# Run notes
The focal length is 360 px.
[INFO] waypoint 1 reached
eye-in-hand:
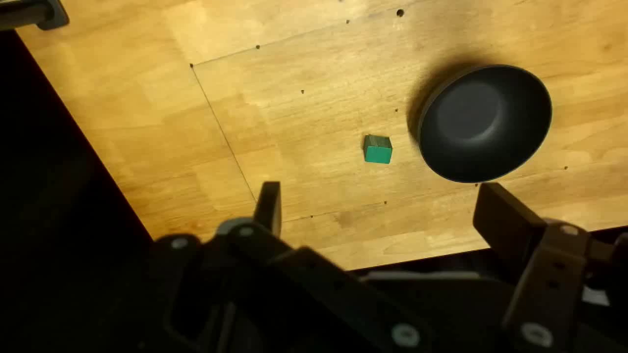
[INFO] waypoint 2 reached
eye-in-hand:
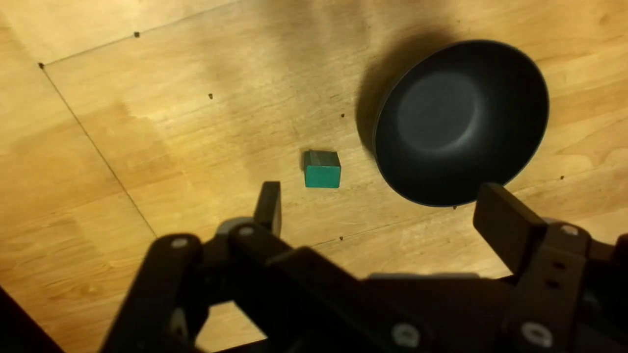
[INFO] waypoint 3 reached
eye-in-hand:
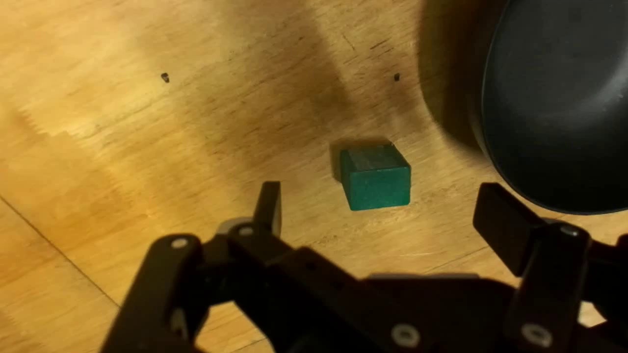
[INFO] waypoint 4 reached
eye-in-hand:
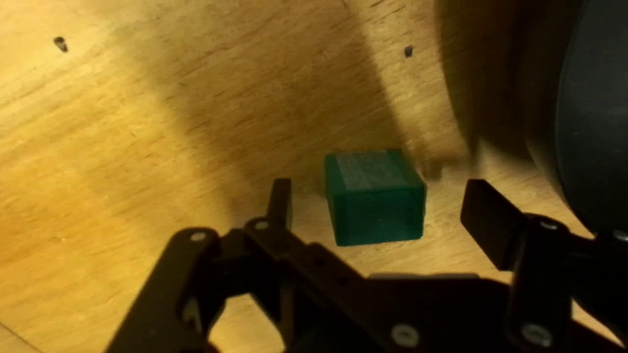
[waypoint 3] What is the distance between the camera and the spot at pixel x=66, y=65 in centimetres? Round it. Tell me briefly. Close to 23 centimetres.
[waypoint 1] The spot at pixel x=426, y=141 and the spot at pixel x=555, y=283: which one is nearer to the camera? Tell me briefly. Pretty sure it's the spot at pixel x=555, y=283.
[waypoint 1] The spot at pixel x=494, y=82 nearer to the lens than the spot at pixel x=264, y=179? Yes.
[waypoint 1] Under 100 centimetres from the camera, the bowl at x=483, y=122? Yes.
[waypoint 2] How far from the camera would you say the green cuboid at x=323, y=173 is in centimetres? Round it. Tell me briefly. About 40 centimetres from the camera.
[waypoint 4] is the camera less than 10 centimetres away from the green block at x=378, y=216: No.
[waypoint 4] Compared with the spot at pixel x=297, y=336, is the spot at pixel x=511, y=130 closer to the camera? No.
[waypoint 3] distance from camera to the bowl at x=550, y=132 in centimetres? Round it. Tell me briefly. Looks like 25 centimetres.
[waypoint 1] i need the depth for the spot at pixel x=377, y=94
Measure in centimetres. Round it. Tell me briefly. Around 54 centimetres.
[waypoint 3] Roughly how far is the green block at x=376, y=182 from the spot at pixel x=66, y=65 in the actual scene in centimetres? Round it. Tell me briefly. Around 21 centimetres, point to point.
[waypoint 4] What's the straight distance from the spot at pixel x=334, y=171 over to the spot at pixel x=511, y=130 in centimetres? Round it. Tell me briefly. roughly 10 centimetres
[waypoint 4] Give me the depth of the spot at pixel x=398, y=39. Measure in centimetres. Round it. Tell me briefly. Estimated at 17 centimetres.
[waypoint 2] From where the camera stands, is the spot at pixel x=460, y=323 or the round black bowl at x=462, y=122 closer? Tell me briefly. The spot at pixel x=460, y=323.
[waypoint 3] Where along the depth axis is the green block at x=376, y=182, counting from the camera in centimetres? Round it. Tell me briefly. That's 22 centimetres.
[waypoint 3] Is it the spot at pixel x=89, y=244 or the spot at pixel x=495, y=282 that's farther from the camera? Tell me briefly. That would be the spot at pixel x=89, y=244.
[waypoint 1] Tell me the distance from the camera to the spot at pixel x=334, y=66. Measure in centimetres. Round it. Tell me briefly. I'd estimate 52 centimetres.
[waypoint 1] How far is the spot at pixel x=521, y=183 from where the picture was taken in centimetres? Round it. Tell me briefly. That's 60 centimetres.
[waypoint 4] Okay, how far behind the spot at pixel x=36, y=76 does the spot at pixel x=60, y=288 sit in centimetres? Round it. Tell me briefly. That's about 5 centimetres.
